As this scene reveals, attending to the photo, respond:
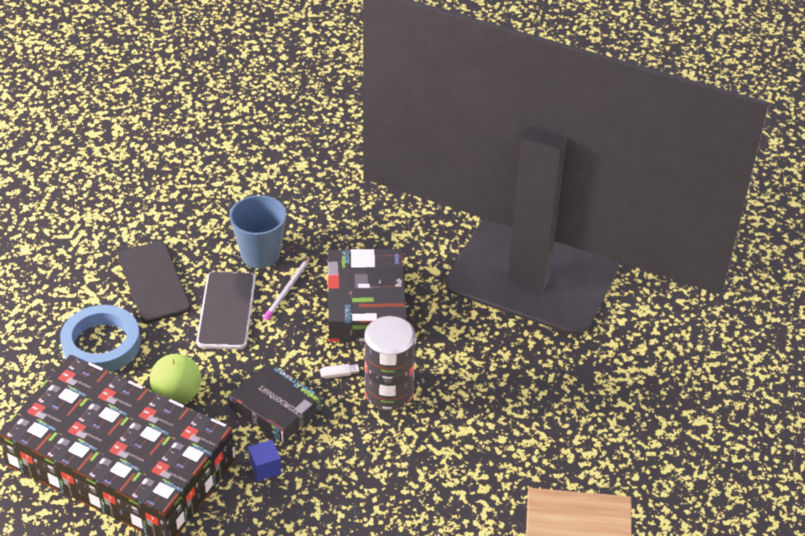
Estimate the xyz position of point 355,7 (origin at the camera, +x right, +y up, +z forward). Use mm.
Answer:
(-83, 458, 2689)

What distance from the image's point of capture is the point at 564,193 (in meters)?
2.096

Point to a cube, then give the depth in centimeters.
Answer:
(264, 460), 195.5 centimeters

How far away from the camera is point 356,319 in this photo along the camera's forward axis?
6.933 ft

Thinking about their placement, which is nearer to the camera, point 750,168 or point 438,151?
point 750,168

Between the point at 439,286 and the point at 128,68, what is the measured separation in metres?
0.710

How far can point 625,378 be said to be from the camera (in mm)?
2104

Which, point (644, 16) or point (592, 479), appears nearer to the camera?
point (592, 479)

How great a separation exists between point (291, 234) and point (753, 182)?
2.376ft

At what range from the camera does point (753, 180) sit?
7.847 ft

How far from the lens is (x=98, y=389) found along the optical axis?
198.3 cm

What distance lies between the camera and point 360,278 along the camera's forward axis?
85.35 inches

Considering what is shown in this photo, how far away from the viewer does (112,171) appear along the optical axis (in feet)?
7.808

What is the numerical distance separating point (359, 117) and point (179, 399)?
656 mm

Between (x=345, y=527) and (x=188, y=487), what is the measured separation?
0.665ft

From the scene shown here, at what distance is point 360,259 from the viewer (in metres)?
2.195

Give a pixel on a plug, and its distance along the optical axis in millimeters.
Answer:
(339, 370), 2093 millimeters

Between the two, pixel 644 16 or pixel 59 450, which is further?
pixel 644 16

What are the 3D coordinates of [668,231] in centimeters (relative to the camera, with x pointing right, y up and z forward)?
(35.8, 4.9, 206.0)
